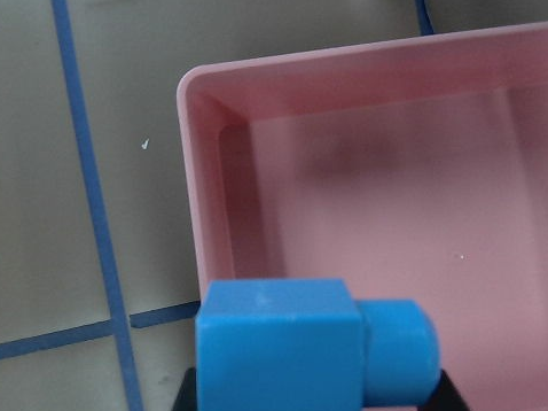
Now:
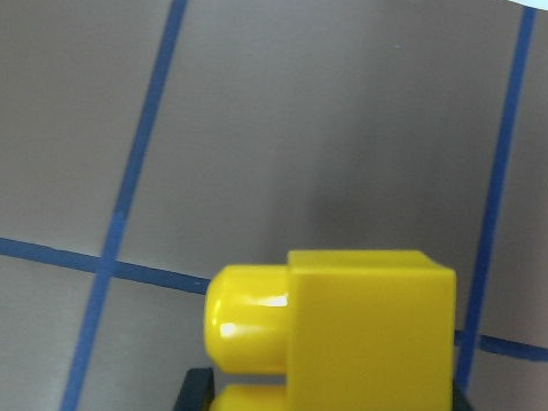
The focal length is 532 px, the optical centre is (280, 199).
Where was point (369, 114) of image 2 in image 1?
out of view
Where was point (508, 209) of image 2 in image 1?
[115, 187]
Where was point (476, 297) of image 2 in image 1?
[115, 283]
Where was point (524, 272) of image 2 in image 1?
[152, 240]
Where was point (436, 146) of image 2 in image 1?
[23, 159]
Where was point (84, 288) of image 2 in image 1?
out of view
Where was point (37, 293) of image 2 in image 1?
out of view
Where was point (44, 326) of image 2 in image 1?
out of view
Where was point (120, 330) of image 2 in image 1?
out of view
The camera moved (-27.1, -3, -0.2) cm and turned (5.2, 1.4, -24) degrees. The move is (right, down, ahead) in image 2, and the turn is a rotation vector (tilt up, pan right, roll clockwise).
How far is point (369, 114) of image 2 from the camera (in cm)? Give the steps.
In image 1: out of view, so can't triangulate
Depth by eye ~ 36.3 cm
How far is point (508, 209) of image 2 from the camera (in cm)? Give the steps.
In image 1: (115, 187)
Lens distortion: small
With the camera's turn undone = (115, 187) rotated by (-5.2, -1.4, 24) degrees = (111, 165)
Disparity in x = 111 - 508 = -397 px
Pixels from centre = 111 - 280 = -169 px
Depth = (focal length * move right - pixels from centre * move ahead) / disparity = (532 * (-27.1) - (-169) * (-0.2)) / (-397) = (-14417.2 - 33.8) / (-397) = -14451 / (-397) = 36.4 cm
